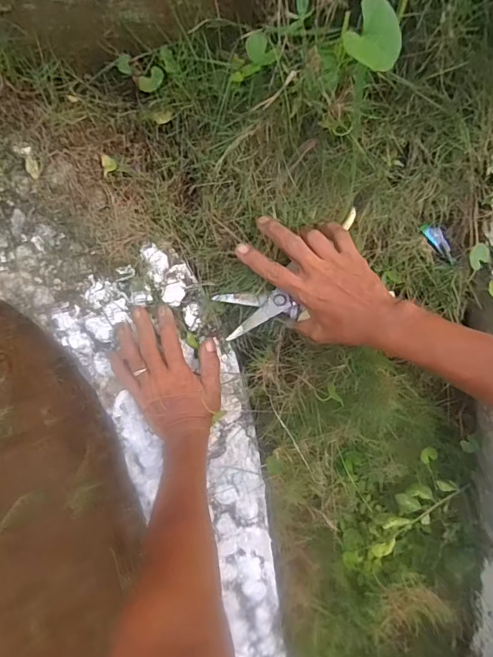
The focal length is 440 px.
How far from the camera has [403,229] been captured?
0.497m

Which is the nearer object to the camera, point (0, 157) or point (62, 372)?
point (0, 157)

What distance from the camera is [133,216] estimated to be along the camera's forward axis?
1.522 ft

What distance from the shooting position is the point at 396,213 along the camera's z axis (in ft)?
1.594

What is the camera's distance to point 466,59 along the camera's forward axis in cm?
41.6

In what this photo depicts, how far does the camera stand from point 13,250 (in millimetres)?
464

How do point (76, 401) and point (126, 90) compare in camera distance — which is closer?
point (126, 90)

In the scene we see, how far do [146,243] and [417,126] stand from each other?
11.98 inches

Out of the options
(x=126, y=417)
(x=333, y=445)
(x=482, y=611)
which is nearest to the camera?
(x=126, y=417)

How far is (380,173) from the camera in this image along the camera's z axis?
0.459 meters

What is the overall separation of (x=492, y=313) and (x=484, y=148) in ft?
0.603

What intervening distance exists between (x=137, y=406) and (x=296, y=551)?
33.7cm

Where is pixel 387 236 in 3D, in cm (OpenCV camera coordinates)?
(16.0, -10.4, 49.9)

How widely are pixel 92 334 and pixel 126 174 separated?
0.175m

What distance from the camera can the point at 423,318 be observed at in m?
0.383

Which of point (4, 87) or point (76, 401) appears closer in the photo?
point (4, 87)

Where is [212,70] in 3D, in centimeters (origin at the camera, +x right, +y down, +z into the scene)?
(-3.3, -24.7, 42.1)

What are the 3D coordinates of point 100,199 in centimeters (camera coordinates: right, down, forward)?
(-15.2, -13.5, 45.8)

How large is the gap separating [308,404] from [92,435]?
13.17 inches

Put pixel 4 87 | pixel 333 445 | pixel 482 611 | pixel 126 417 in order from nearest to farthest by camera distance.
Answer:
1. pixel 4 87
2. pixel 126 417
3. pixel 333 445
4. pixel 482 611

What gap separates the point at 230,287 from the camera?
46.6 cm

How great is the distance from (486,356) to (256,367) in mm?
234

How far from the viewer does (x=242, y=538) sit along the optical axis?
0.563 m
